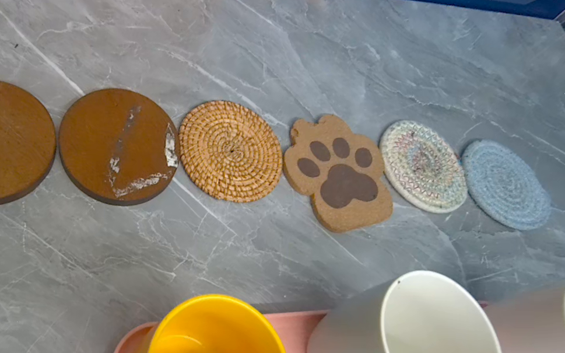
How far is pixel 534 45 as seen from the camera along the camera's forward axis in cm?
73.1

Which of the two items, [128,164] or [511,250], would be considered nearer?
[128,164]

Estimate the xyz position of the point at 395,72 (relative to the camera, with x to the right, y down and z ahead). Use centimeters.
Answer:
(12.6, -11.6, 56.4)

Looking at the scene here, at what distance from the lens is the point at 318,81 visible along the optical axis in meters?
0.496

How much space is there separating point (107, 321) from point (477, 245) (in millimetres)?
389

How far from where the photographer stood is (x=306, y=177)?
412 mm

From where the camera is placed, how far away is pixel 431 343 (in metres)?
0.310

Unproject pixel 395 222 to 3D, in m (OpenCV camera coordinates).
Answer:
(0.105, 0.046, 0.446)

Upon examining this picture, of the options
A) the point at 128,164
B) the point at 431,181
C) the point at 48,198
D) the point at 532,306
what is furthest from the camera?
the point at 431,181

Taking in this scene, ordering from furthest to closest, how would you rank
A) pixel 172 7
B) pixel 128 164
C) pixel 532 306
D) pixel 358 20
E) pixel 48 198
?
pixel 358 20, pixel 172 7, pixel 532 306, pixel 128 164, pixel 48 198

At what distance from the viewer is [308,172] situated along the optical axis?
1.365 feet

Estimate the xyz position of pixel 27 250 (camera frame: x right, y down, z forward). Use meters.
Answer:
(-0.195, 0.051, 0.261)

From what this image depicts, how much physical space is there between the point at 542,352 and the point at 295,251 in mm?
180

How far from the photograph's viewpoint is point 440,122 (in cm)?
55.4

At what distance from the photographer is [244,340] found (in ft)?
0.796

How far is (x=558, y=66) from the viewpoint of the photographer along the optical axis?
2.390 ft

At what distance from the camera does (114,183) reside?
0.309m

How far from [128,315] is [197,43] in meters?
0.289

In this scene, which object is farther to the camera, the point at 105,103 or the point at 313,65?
the point at 313,65

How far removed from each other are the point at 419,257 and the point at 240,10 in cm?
32.4

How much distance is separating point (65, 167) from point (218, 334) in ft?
0.591

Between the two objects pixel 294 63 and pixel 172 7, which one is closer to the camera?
pixel 172 7

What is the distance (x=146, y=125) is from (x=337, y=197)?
0.650 feet
